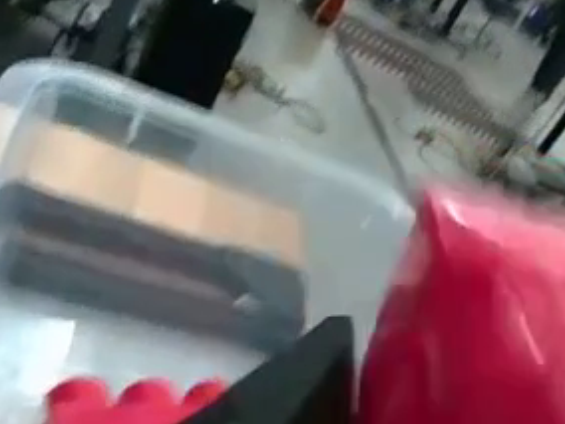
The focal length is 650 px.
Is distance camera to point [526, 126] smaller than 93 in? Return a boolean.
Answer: False
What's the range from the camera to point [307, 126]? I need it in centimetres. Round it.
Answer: 313 cm.
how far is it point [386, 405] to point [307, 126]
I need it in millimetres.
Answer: 3080 mm.
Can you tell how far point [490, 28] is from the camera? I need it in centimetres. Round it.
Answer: 519 cm.
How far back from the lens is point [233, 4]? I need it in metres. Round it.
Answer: 2.08 m.
